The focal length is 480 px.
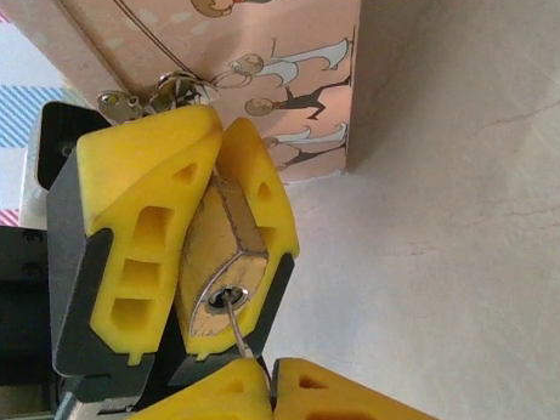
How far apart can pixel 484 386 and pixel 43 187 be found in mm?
176

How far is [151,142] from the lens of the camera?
4.45 inches

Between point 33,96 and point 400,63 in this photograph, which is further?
point 33,96

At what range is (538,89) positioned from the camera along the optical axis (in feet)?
0.493

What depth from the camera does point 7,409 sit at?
0.124 m

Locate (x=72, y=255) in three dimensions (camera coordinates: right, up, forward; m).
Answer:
(-0.049, -0.011, 0.110)

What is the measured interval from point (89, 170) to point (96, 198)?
0.035ft

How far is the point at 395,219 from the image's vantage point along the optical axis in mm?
221

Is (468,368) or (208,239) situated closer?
(208,239)

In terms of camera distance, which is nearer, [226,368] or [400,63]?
[226,368]

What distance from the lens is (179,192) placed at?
0.366ft

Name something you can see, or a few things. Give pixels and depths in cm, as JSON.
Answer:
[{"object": "key", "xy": [236, 330], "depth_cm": 11.4}, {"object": "keyhole", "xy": [219, 299], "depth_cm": 11.1}, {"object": "padlock", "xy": [224, 266], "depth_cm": 10.1}]

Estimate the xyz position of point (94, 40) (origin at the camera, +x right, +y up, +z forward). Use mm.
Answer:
(-47, 42, 117)

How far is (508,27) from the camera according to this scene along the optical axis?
0.525ft

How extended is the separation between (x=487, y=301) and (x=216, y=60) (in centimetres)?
12.5

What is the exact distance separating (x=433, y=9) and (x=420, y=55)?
1.8 centimetres

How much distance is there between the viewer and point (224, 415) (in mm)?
71

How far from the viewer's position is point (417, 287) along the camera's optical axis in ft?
0.682
